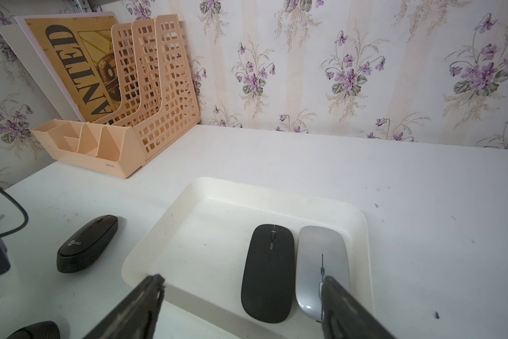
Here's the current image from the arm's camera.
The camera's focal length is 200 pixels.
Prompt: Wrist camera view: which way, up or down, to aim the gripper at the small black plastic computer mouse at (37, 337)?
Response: Per the wrist feed, pointing the jaws at the small black plastic computer mouse at (37, 337) needs a move down.

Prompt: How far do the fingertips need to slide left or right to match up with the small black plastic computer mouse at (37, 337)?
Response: The off-center distance of the small black plastic computer mouse at (37, 337) from the gripper centerline is 21.0 centimetres left.

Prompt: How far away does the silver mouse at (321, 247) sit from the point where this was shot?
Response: In this image, the depth of the silver mouse at (321, 247) is roughly 25.1 centimetres.

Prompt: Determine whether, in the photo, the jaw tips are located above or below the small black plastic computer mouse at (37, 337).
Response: In the photo, the jaw tips are above the small black plastic computer mouse at (37, 337).

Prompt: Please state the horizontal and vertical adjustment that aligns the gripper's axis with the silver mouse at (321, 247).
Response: The in-plane displacement from the gripper axis to the silver mouse at (321, 247) amounts to 11.0 centimetres right and 10.3 centimetres down.

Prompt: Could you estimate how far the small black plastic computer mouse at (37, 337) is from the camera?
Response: Measured from the camera, the small black plastic computer mouse at (37, 337) is 20.7 centimetres away.

